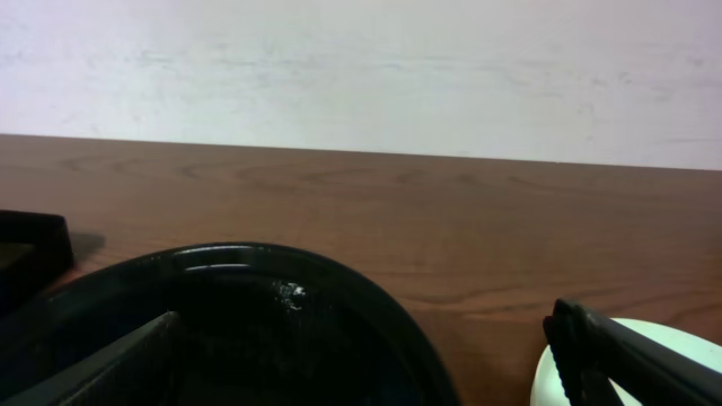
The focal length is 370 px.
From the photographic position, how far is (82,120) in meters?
0.634

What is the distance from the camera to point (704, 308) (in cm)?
32.9

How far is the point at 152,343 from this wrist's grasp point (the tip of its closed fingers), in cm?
4.8

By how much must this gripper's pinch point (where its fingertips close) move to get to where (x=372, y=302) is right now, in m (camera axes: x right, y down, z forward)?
(0.012, 0.048, 0.203)

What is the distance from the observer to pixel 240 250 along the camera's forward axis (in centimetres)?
34.7

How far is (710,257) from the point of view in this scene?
0.392 m

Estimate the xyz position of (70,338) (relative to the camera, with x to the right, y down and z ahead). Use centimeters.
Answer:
(-22.3, 10.7, 28.1)

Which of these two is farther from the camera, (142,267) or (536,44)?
(536,44)

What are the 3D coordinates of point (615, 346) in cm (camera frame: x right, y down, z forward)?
(5.1, 2.9, 7.1)

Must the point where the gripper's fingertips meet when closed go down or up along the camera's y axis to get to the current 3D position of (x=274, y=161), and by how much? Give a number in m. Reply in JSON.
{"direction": "up", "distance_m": 0.097}

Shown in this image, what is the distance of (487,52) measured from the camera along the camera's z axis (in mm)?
523

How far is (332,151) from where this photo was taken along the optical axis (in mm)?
613

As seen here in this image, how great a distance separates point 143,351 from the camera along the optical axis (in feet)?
0.256

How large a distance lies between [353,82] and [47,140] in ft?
1.811

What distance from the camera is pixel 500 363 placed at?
0.909 feet

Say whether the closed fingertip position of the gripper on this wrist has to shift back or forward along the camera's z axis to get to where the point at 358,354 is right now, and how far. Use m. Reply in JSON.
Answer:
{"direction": "forward", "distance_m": 0.175}

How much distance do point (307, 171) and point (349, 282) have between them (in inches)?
10.50

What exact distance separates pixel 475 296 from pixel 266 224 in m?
0.242

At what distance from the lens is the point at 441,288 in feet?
1.132

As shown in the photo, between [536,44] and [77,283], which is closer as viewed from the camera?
[77,283]

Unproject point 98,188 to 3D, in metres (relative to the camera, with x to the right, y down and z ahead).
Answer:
(-0.352, -0.017, 0.493)

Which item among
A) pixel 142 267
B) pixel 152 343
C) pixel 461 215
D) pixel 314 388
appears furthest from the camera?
pixel 461 215

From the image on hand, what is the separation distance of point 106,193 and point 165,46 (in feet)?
0.787

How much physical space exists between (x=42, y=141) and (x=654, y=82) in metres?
0.994

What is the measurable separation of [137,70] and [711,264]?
0.799 meters

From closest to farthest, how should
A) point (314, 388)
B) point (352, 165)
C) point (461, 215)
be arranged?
point (314, 388) → point (461, 215) → point (352, 165)

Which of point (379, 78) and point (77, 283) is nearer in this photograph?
point (77, 283)
